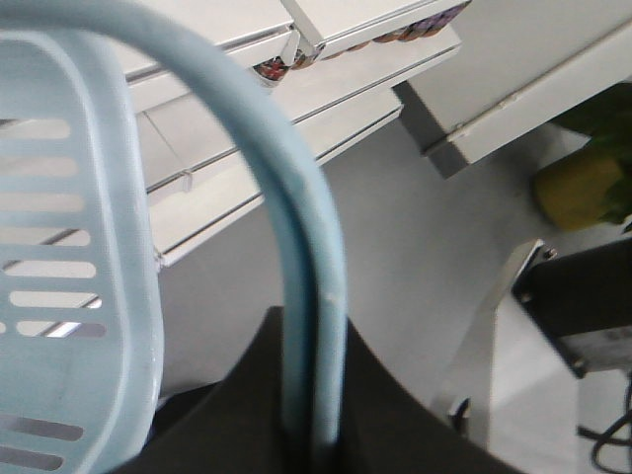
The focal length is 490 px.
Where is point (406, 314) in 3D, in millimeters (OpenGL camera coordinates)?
(290, -269, -1368)

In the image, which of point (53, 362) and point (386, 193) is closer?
point (53, 362)

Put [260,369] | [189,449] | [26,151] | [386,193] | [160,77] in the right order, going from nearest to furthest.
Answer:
[189,449] < [260,369] < [26,151] < [160,77] < [386,193]

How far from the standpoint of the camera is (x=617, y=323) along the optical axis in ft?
1.216

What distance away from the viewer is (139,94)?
0.361 m

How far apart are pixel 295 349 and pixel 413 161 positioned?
5.299ft

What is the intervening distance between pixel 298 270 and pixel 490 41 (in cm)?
153.8

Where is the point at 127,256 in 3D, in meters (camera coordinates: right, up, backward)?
(-0.086, -0.018, -0.240)

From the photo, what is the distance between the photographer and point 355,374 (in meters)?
0.084

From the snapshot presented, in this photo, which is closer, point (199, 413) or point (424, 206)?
point (199, 413)

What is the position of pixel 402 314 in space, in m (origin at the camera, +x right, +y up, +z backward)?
(0.278, -0.267, -1.360)

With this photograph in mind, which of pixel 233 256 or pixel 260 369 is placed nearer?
pixel 260 369

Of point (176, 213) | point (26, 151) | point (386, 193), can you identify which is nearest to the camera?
point (26, 151)

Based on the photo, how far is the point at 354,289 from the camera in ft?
4.384

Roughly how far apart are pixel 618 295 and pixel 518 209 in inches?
62.46

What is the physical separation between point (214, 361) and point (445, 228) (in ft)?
2.815

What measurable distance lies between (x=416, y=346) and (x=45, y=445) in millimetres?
1206

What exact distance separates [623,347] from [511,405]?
0.319 feet

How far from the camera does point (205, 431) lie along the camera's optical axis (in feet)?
0.224

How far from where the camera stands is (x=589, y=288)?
38.3 centimetres

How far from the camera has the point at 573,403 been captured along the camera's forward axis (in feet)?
1.334

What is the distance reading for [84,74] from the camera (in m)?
0.209

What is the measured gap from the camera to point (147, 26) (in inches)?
3.10
